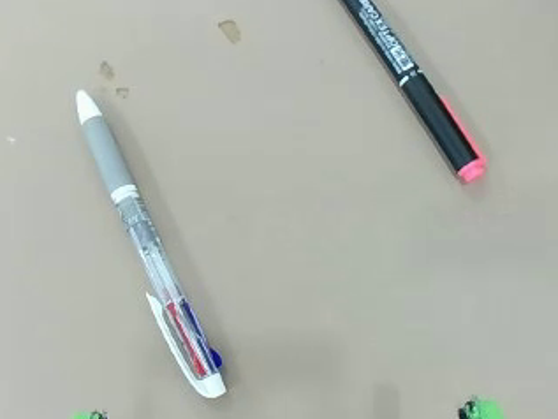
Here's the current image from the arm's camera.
Operator: depth of point (111, 99)
Robot: 27.3 cm
Operator: If you stretched a string from point (236, 106) straight to point (171, 365), how long would it be?
Robot: 11.0 cm
Operator: I'm wondering how far point (6, 171) is from point (506, 249).
Robot: 21.9 cm
Operator: Any idea how far point (411, 141) is from point (111, 99)?
Robot: 13.0 cm
Operator: I'd like the distance from the camera to point (236, 106).
Robot: 26.5 cm
Operator: Camera-to-point (6, 171) range?
Robot: 27.4 cm
Operator: How much distance separates the camera from point (411, 141)?
Robot: 25.3 cm
Operator: What depth would a depth sensor at the camera report for point (506, 249)?
Robot: 24.1 cm
